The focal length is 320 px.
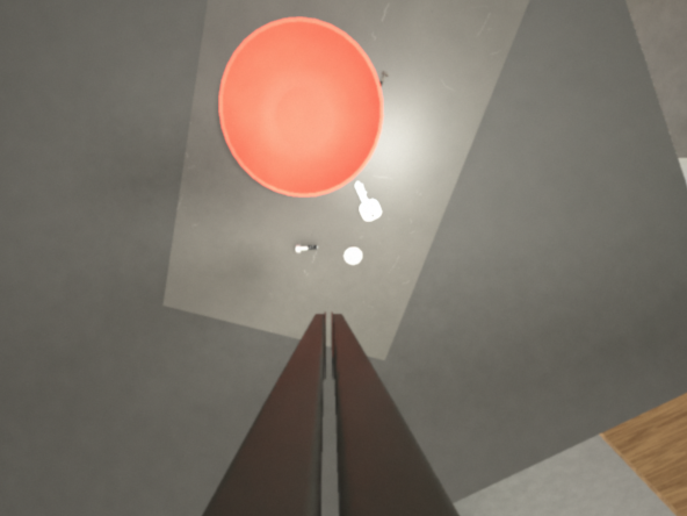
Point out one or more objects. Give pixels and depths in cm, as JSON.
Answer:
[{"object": "bowl", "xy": [301, 107], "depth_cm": 33.5}, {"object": "key", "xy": [367, 205], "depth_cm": 37.1}, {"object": "bolt", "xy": [304, 248], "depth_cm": 37.9}, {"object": "coin", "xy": [353, 255], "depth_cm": 39.1}]

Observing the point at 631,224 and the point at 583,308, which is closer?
the point at 631,224

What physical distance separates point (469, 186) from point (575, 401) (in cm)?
36.9

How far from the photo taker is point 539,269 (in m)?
0.412

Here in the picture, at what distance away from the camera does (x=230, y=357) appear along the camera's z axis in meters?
0.435

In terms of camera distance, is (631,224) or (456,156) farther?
(631,224)

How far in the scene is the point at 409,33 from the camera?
321 millimetres

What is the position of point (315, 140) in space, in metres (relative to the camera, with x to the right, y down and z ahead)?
(-0.033, -0.129, 0.346)

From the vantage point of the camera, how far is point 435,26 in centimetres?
32.1

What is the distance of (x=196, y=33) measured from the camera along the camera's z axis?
1.033 ft

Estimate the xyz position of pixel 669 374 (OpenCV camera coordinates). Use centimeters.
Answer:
(46.6, 16.7, 47.2)

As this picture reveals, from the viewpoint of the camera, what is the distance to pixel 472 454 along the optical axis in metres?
0.508

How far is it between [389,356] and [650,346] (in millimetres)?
364

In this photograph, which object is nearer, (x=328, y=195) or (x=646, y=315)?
(x=328, y=195)

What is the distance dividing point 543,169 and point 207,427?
0.569 m

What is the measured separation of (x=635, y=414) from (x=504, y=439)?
0.197 meters

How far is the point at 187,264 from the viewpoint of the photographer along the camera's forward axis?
0.388 m

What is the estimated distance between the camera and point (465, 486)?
52.9 cm
